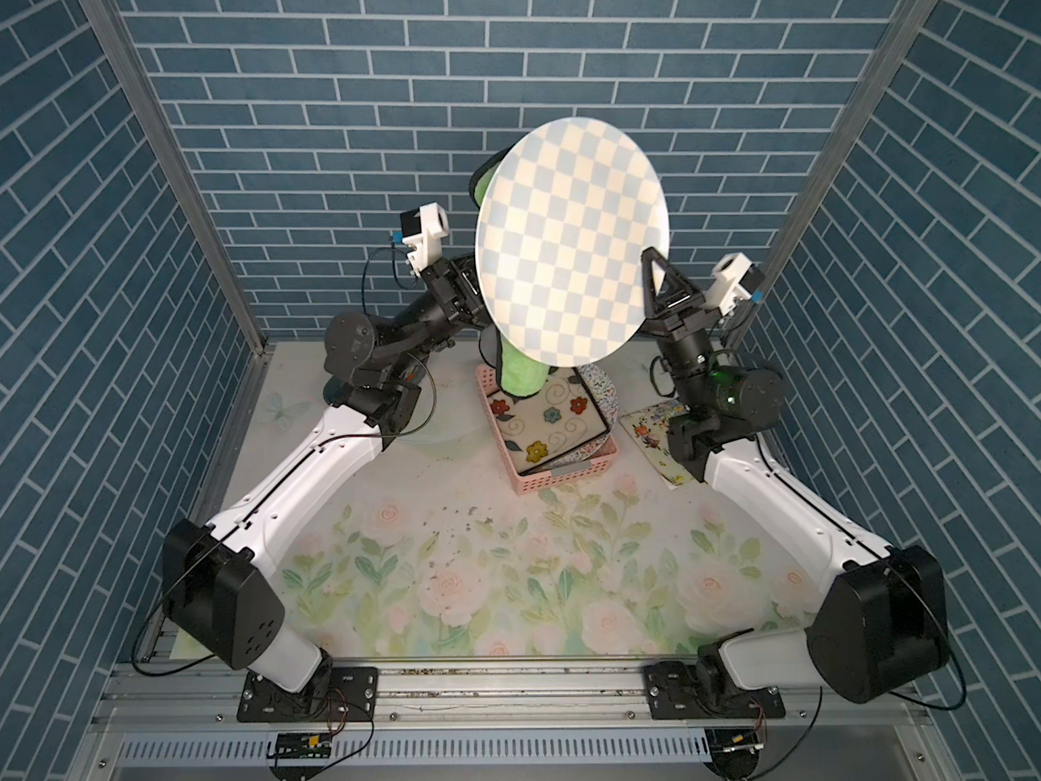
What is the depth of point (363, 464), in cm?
54.3
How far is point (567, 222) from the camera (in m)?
0.521
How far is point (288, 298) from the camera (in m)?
1.179
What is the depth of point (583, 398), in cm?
100.7
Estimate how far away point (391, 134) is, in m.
0.885
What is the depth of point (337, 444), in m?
0.507
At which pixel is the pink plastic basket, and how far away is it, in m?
(589, 459), 0.941 m
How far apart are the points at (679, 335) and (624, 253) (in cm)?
11.1
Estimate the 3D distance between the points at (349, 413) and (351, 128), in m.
0.594
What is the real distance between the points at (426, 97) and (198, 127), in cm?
41.5
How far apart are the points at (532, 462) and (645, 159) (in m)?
0.600
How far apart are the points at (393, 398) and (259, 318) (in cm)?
81.7
